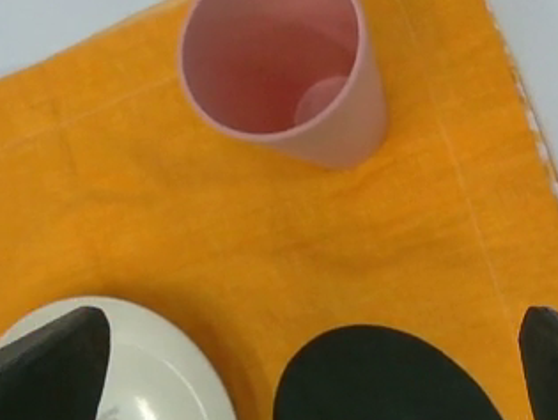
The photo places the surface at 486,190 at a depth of 389 mm.
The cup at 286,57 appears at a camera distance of 389 mm.
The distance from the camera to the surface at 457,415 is 381 mm.
